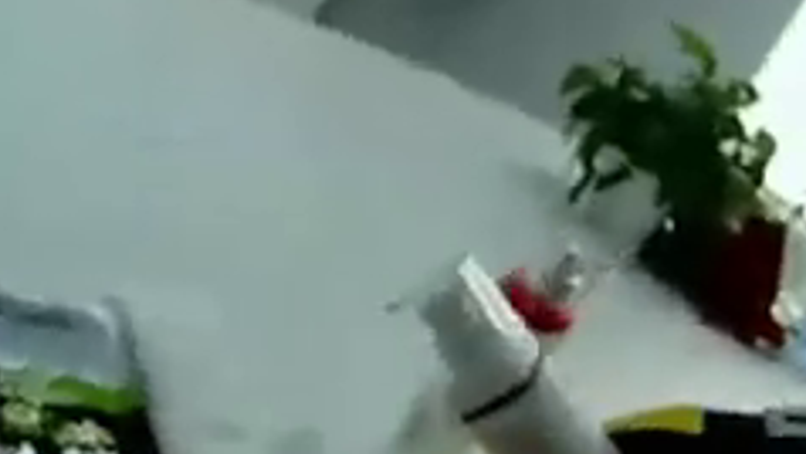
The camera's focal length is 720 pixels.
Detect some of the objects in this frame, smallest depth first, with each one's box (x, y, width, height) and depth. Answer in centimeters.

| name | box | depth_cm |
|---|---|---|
| red object | [498, 268, 78, 67] | 36.0 |
| green potted plant | [559, 24, 223, 318] | 104.0 |
| red object | [698, 217, 88, 132] | 110.5 |

